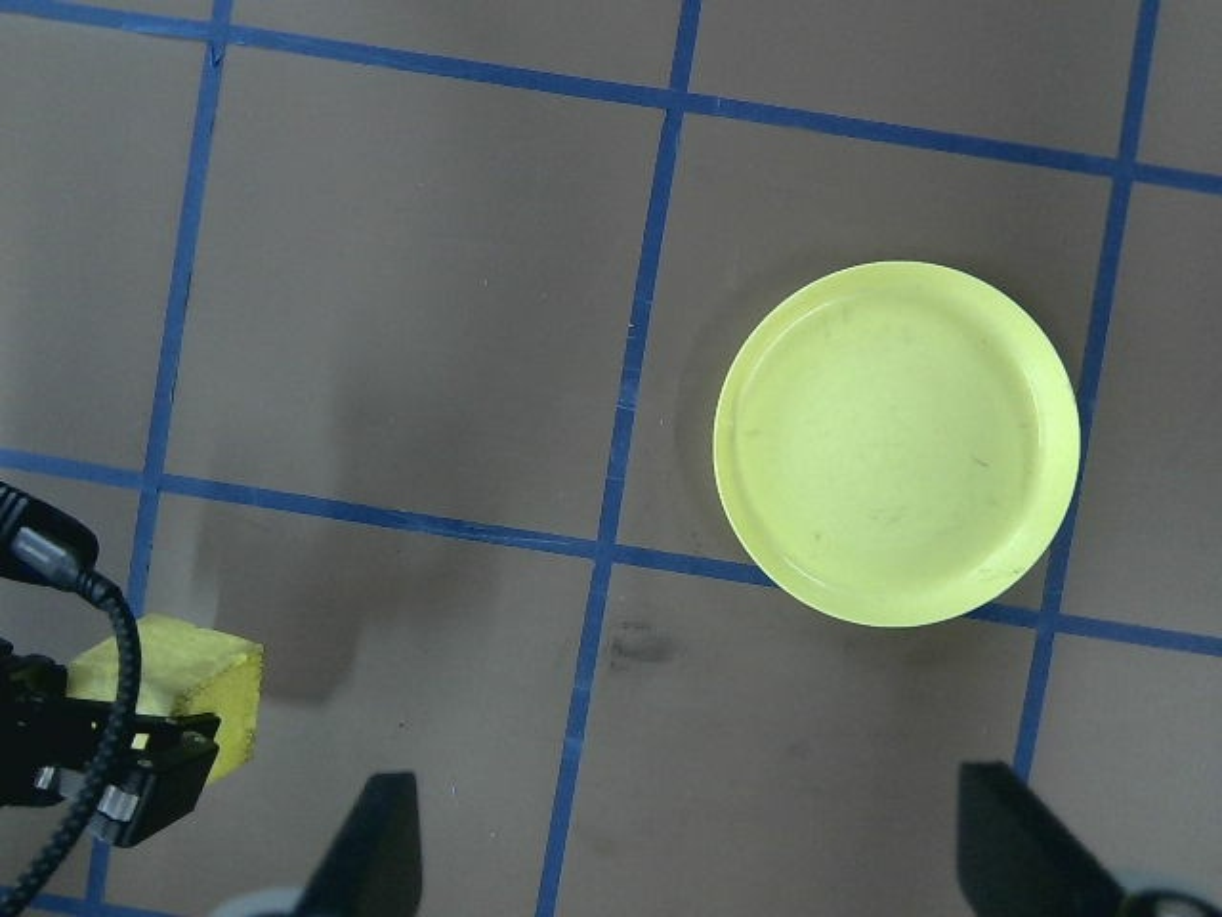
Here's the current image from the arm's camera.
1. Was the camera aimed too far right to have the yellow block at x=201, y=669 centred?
yes
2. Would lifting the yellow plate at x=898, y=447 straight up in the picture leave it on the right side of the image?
yes
